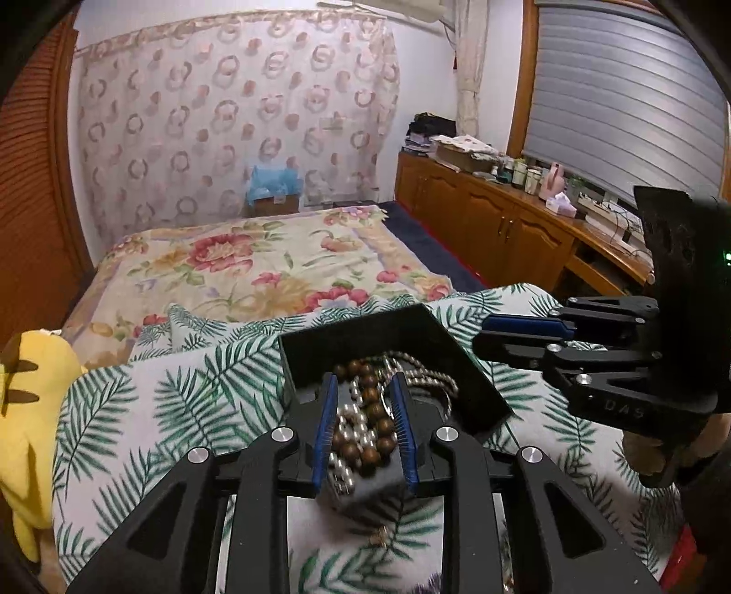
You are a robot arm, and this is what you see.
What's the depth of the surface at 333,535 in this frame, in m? 0.141 m
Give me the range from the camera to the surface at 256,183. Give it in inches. 65.9 in
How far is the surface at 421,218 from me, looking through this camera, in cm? 196.9 cm
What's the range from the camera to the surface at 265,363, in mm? 244 mm
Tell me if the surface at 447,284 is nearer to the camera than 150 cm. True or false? True
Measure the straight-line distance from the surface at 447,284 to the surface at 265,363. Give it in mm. 764 mm
